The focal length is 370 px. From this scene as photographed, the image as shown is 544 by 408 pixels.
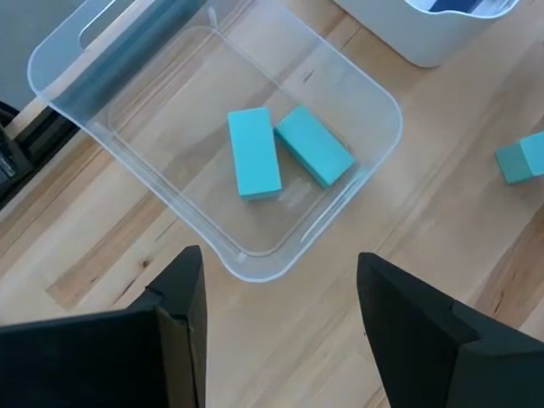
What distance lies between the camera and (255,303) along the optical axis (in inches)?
10.98

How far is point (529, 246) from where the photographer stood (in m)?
0.29

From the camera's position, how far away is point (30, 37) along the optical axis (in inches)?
48.13

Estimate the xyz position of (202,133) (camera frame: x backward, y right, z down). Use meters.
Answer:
(-0.295, -0.055, -0.057)

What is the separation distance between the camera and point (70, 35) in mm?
235

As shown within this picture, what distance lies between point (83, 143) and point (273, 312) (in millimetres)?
200

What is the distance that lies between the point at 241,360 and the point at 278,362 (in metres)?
0.03

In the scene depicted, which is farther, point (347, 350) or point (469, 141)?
point (469, 141)

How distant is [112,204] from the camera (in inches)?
11.31

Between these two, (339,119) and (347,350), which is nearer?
(347,350)

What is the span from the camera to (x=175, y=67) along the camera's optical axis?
30.2 cm

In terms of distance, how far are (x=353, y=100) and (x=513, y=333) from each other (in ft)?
0.86

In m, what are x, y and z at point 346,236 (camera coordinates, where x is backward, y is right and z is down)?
(-0.286, 0.058, 0.025)

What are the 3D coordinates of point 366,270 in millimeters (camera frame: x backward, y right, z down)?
(-96, 25, 17)

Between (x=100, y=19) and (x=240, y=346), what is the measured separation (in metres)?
0.25

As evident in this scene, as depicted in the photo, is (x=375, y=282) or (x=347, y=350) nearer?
(x=375, y=282)

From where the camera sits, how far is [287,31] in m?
0.31

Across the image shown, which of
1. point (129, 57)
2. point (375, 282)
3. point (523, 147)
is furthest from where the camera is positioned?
point (129, 57)

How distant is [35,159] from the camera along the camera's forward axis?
27.9 cm

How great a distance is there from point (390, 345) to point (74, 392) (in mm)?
66

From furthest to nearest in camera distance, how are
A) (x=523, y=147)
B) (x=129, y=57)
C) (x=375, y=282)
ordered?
(x=129, y=57), (x=523, y=147), (x=375, y=282)

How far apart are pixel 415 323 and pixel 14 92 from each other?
1473 mm

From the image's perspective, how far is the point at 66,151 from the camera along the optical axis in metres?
0.29
